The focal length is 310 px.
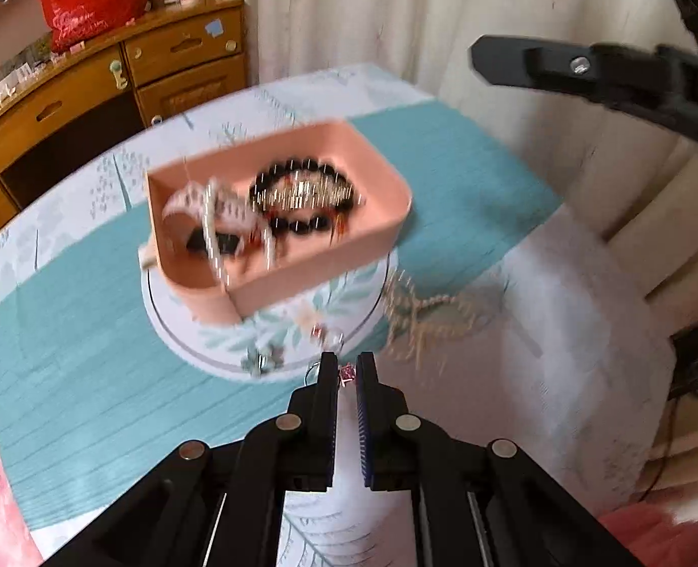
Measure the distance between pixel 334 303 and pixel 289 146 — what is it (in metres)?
0.15

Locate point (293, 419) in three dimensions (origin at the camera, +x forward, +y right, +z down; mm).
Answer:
(77, -15, 36)

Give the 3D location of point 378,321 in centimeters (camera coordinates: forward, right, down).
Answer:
(21.3, 2.0, 2.6)

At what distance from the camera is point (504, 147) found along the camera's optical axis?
35.1 cm

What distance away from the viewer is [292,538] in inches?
5.39

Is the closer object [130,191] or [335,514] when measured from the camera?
[335,514]

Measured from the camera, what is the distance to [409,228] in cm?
25.7

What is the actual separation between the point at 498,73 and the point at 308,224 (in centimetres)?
17.4

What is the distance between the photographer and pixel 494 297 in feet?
0.77

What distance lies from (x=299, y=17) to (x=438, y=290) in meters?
0.60

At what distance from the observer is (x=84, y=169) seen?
25.9cm

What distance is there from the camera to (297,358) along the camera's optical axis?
0.19 metres

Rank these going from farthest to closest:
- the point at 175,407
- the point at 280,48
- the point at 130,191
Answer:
1. the point at 280,48
2. the point at 130,191
3. the point at 175,407

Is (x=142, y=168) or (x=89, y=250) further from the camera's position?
(x=142, y=168)

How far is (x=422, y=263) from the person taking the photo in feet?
0.79

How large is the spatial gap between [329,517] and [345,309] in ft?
0.46

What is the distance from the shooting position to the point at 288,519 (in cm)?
14.3

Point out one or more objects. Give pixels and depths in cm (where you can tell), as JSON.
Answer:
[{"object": "light floral tablecloth", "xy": [569, 345], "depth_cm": 21.9}, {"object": "pink tray", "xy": [377, 239], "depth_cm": 20.8}, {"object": "small pink-stone earring", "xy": [346, 372]}, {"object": "teal runner", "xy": [64, 371]}, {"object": "round white box", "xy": [221, 340], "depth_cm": 19.3}, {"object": "black bead bracelet", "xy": [291, 229]}]
